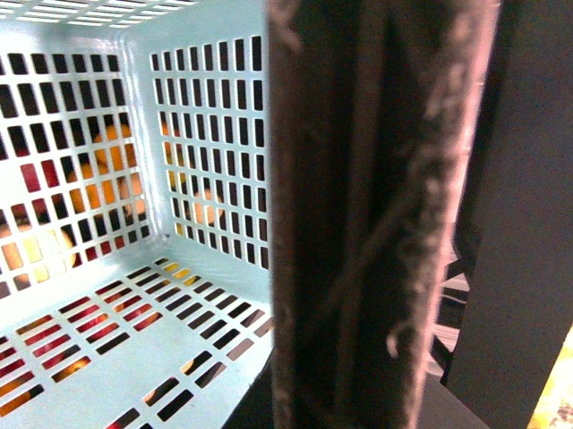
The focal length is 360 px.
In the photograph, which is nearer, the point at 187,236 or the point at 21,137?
the point at 21,137

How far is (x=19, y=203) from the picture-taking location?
25.8 cm

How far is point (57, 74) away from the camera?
0.845 ft

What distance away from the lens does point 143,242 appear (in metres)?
0.346

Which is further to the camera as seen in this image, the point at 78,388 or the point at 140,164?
the point at 140,164

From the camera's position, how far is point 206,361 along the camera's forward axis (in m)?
0.248

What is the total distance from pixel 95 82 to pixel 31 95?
46 mm

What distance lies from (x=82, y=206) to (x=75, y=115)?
7.3 centimetres

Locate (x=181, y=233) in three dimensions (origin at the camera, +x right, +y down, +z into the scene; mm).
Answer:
(-101, 14, 344)

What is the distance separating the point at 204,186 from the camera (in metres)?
0.308

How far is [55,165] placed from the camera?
0.264 meters

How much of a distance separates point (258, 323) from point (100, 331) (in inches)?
4.68

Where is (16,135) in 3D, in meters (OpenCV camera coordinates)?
(-0.188, -0.059, 0.247)

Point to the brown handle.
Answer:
(358, 223)

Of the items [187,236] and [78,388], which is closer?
[78,388]

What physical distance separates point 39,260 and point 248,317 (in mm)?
168

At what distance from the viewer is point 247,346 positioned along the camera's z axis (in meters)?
0.264

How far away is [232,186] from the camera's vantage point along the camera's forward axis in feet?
0.961

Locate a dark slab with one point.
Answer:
(510, 223)
